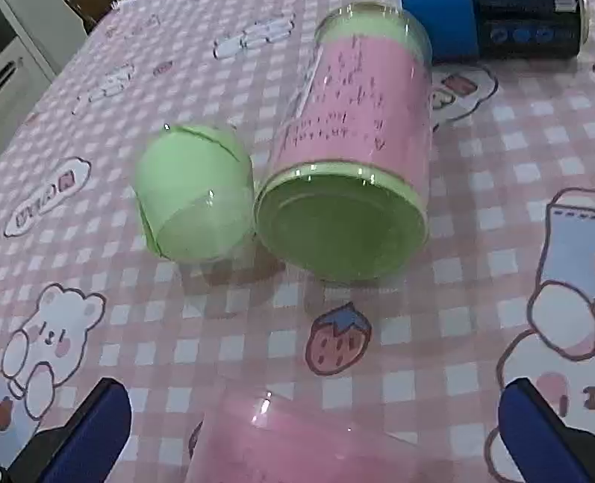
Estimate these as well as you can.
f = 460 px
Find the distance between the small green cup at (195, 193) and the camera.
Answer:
~19.6 centimeters
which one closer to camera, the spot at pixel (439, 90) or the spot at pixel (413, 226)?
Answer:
the spot at pixel (413, 226)
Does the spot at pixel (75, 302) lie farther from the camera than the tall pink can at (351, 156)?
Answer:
yes
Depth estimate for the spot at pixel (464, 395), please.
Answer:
~15.3 centimeters
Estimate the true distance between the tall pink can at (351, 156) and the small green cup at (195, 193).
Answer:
~7.7 centimeters
